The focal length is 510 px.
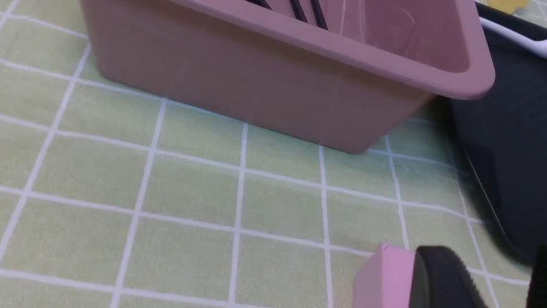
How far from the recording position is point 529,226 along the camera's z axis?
327 millimetres

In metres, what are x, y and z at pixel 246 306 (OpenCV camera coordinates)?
(-0.013, 0.075, 0.251)

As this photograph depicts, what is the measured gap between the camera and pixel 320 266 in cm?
28.0

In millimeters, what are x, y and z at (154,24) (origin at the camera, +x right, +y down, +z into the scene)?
(-62, -68, 272)

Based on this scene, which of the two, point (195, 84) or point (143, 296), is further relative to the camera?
point (195, 84)

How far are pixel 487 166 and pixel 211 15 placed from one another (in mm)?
221

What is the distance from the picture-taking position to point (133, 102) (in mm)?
317

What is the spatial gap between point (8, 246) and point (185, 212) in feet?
0.273

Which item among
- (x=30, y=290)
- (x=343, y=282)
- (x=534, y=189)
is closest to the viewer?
(x=30, y=290)

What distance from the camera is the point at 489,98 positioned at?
41.5 centimetres

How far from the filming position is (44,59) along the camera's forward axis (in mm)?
317

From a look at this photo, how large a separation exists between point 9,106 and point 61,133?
0.105 ft

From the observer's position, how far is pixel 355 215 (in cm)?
31.1

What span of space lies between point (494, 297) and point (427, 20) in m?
0.188

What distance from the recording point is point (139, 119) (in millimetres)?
309

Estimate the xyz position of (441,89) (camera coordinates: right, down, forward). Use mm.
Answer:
(87, -33, 262)

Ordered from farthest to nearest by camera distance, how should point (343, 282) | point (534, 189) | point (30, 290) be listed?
point (534, 189)
point (343, 282)
point (30, 290)

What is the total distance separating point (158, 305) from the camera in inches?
9.40

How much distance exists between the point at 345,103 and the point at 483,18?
0.278 metres

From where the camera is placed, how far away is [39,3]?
34.8 cm

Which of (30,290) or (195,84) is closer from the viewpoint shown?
(30,290)

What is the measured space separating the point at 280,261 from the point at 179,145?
3.60 inches
